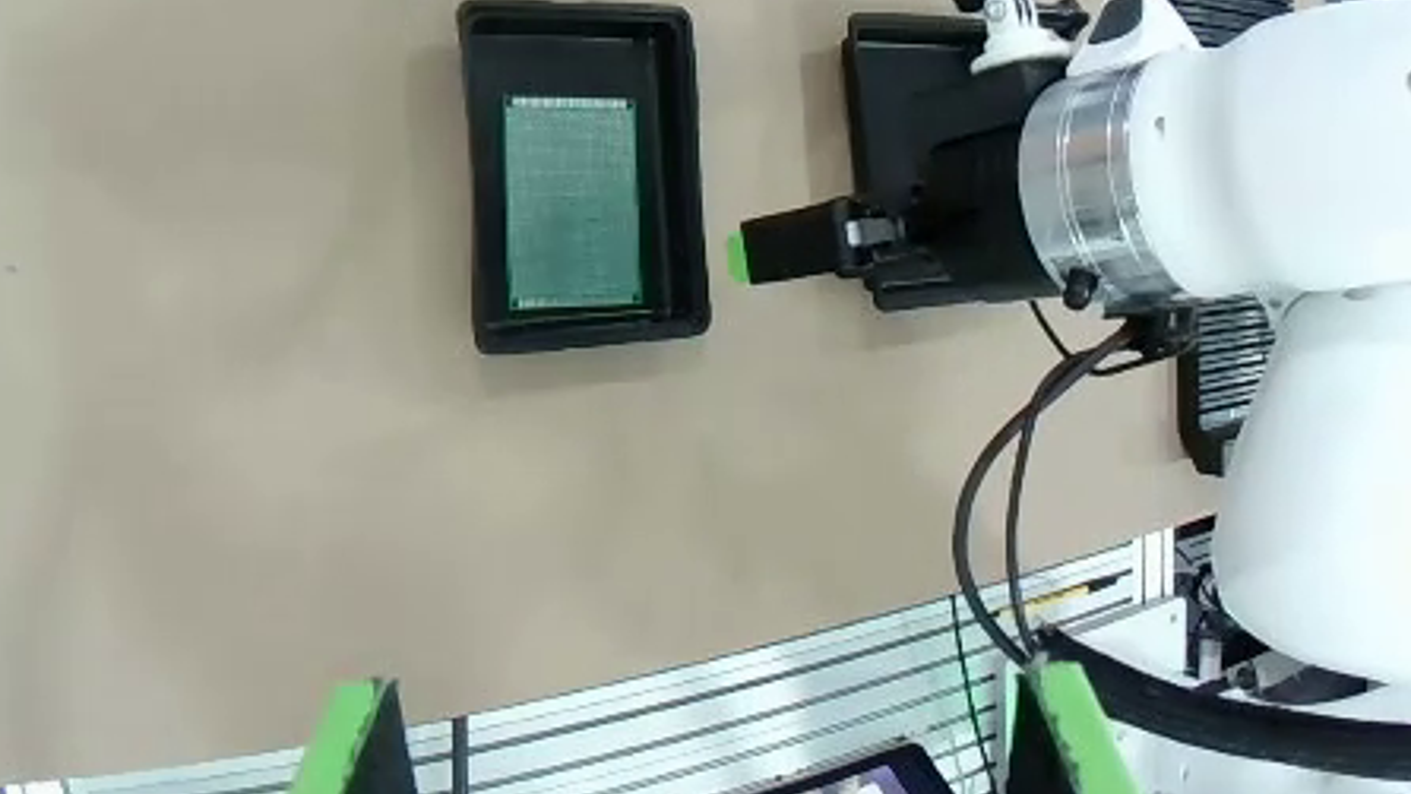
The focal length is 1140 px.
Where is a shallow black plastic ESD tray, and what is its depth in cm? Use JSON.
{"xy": [552, 49], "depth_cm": 63.1}
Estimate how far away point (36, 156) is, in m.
0.506
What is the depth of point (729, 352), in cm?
69.3
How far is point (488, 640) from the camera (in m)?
0.630
